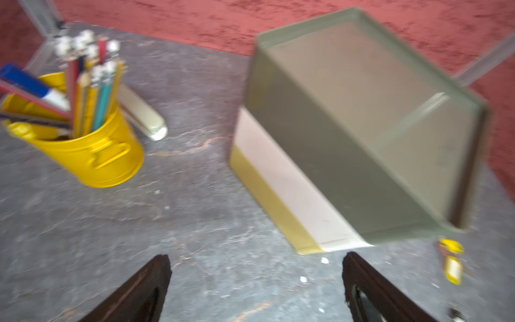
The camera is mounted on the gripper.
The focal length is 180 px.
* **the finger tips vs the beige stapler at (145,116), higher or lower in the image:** lower
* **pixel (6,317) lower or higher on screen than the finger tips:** lower
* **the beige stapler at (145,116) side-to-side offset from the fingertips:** 17.8 centimetres left
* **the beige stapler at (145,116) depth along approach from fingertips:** 22.9 centimetres
